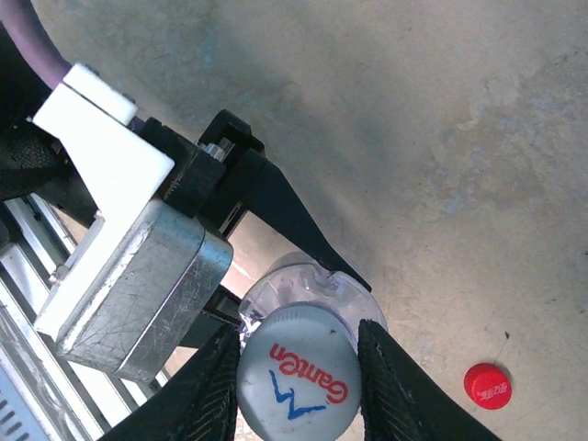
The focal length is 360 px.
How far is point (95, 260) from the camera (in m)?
0.108
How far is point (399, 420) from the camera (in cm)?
6.1
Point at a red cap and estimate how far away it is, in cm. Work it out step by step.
Location: (487, 385)
Endpoints: (473, 401), (502, 372)
Size in pixels = sqrt((502 - 473)^2 + (401 - 372)^2) = 41 px
True size: about 2.9 cm
Depth = focal length * true size / size in pixels = 360 * 2.9 / 41 = 25.5 cm
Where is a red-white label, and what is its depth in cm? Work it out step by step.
Location: (292, 365)
Endpoints: (270, 352), (346, 397)
Size in pixels = sqrt((346 - 270)^2 + (397 - 352)^2) = 88 px
True size: about 2.1 cm
Depth = focal length * true size / size in pixels = 360 * 2.1 / 88 = 8.6 cm
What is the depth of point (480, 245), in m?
0.266
